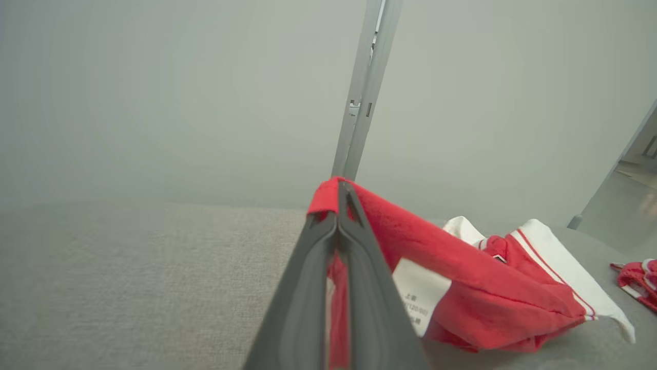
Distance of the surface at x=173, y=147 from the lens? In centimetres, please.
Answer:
about 58.7 centimetres
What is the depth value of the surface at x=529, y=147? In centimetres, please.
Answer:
about 76.0 centimetres
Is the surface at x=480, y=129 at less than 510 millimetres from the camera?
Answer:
no
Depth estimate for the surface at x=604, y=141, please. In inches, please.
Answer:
about 31.4 inches
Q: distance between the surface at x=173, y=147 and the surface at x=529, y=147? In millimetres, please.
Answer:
about 1006 millimetres
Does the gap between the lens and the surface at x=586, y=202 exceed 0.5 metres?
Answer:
yes
